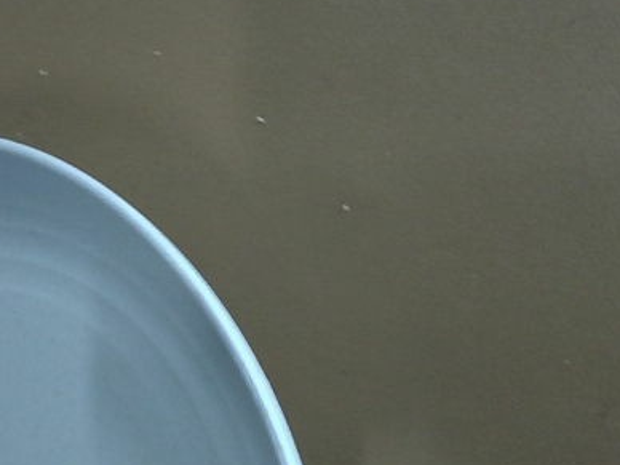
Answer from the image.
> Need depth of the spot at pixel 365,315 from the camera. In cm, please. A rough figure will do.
Roughly 21 centimetres from the viewpoint.
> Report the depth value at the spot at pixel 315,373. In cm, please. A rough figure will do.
Roughly 21 centimetres from the viewpoint.
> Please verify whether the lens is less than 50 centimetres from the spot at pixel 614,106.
yep
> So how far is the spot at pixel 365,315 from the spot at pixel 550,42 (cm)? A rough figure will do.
About 9 centimetres, straight-line.
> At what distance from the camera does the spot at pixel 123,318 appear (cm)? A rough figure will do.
It's roughly 20 centimetres from the lens.
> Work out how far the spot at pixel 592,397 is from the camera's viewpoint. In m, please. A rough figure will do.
Somewhere near 0.21 metres.
